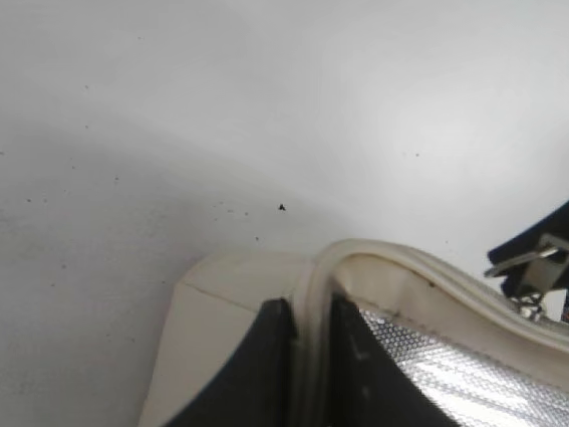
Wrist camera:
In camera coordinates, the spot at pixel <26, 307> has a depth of twenty-two centimetres.
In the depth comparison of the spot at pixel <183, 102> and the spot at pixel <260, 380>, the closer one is the spot at pixel <260, 380>.
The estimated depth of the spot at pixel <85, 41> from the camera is twenty-four centimetres.
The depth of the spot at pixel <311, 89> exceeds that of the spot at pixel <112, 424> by four centimetres.
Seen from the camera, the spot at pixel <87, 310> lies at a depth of twenty-three centimetres.
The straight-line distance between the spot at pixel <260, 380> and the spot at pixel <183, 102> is nineteen centimetres.
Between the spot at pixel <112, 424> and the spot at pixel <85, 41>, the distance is eighteen centimetres.
